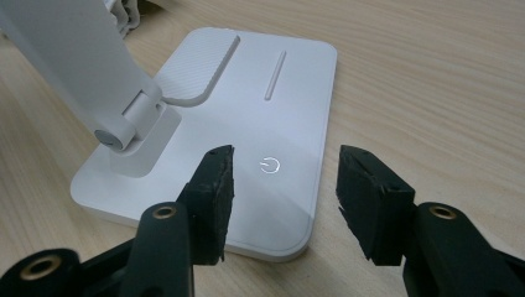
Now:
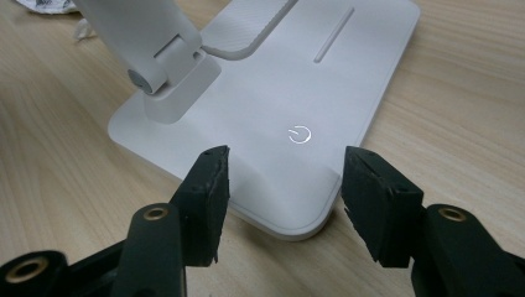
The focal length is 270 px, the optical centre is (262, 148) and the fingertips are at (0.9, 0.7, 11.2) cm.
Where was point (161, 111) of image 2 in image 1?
[132, 166]
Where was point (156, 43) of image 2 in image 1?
[123, 101]
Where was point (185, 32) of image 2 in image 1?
[147, 88]
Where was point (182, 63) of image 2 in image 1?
[148, 116]
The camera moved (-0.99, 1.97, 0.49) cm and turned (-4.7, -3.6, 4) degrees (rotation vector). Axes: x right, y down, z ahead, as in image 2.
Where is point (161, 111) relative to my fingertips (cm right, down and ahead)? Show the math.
In image 1: (132, 166)
Lens distortion: small
Corrected for the turn = (132, 166) rotated by (4.7, 3.6, -4) degrees = (153, 152)
Disparity in y = 152 - 111 = 41 px
Pixels from centre = 152 - 148 = 4 px
Depth = (focal length * move down - pixels from centre * move ahead) / disparity = (270 * 1.97 - 4 * 0.49) / 41 = (531.9 - 1.96) / 41 = 529.94 / 41 = 12.9 cm
Right of the camera = (x - centre x) * depth / focal length = (161 - 262) * 12.9 / 270 = -4.8 cm
Down from the camera = (y - centre y) * depth / focal length = (111 - 148) * 12.9 / 270 = -1.8 cm
Offset = (right, down, depth) - fingertips = (-4.8, -1.8, 12.9) - (0.9, 0.7, 11.2) = (-5.7, -2.5, 1.7) cm
Would closing now pinch that exact spot? no
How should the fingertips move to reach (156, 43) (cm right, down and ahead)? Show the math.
In image 1: (123, 101)
Lens distortion: small
Corrected for the turn = (123, 101) rotated by (4.7, 3.6, -4) degrees = (138, 89)
Disparity in y = 89 - 43 = 46 px
Pixels from centre = 89 - 148 = -59 px
Depth = (focal length * move down - pixels from centre * move ahead) / disparity = (270 * 1.97 - (-59) * 0.49) / 46 = (531.9 - (-28.91)) / 46 = 560.81 / 46 = 12.2 cm
Right of the camera = (x - centre x) * depth / focal length = (156 - 262) * 12.2 / 270 = -4.8 cm
Down from the camera = (y - centre y) * depth / focal length = (43 - 148) * 12.2 / 270 = -4.7 cm
Offset = (right, down, depth) - fingertips = (-4.8, -4.7, 12.2) - (0.9, 0.7, 11.2) = (-5.7, -5.4, 1.0) cm
Would closing now pinch that exact spot? no
